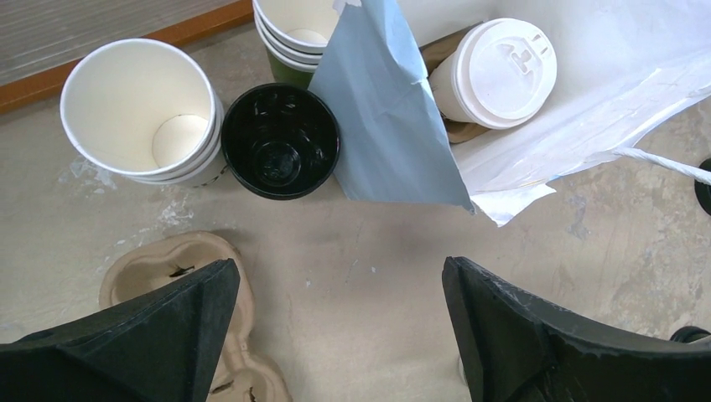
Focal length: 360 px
[INFO] sensor-to-point 359,198 distance: 34.2 cm.
[INFO] point 153,102 distance from lens: 28.3 cm.
[INFO] viewer distance to point 359,185: 31.6 cm.
[INFO] point 624,191 to point 359,185 straight line: 38.4 cm.
[INFO] point 21,184 observed depth: 32.7 cm.
